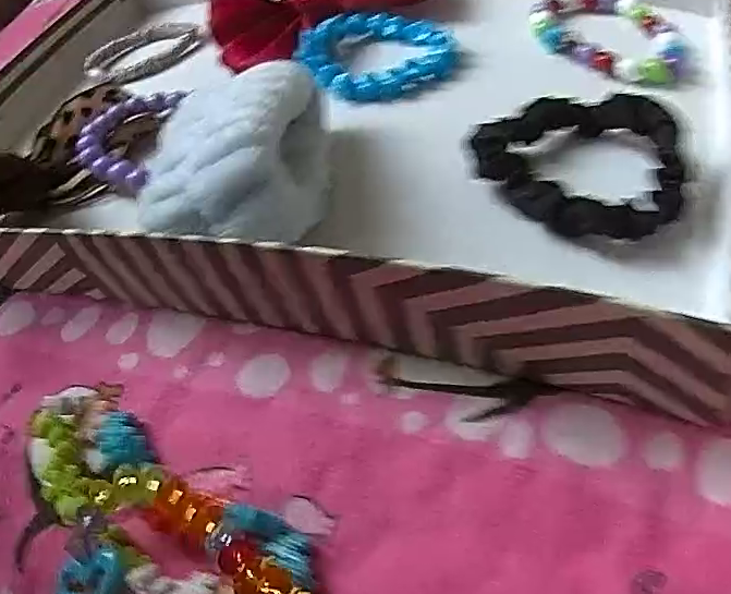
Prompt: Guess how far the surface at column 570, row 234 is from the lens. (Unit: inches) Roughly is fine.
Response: Depth: 7 inches.

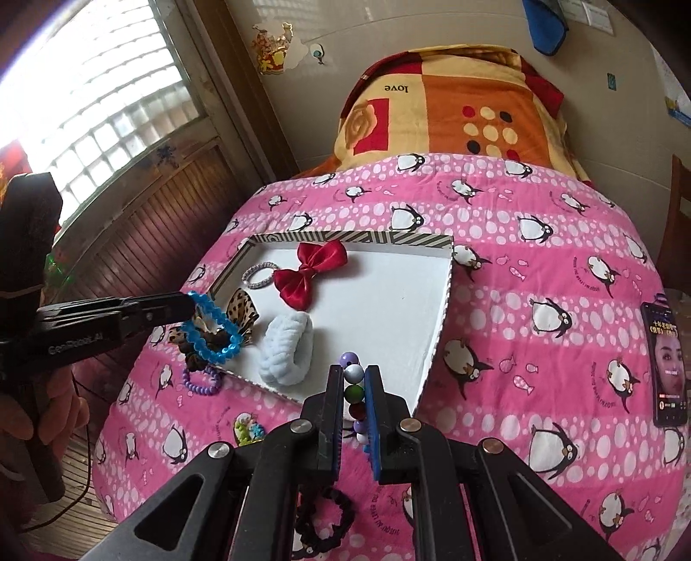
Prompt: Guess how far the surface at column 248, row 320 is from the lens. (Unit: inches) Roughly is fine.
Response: Depth: 13 inches.

